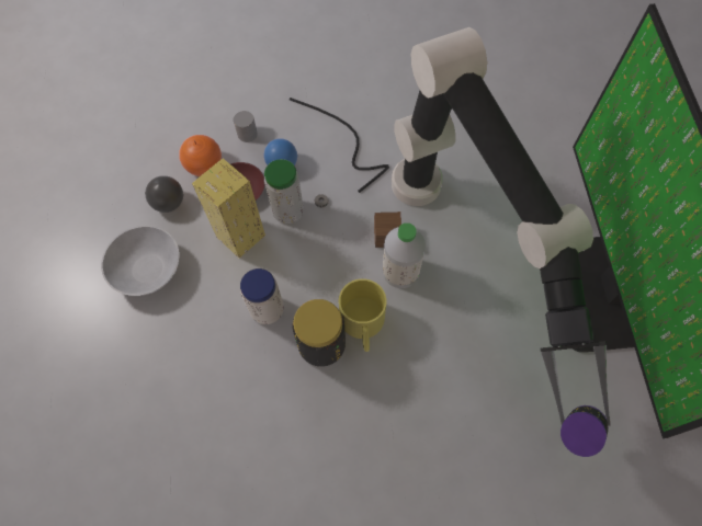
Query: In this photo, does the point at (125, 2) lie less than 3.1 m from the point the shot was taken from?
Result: yep
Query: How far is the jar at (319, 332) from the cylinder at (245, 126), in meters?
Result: 0.495 m
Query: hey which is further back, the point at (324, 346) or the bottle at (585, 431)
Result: the point at (324, 346)
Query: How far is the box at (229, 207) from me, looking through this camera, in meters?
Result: 1.005 m
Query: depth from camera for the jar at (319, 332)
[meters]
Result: 0.959 m
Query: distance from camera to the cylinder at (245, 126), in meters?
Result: 1.220 m
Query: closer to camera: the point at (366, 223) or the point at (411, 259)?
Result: the point at (411, 259)
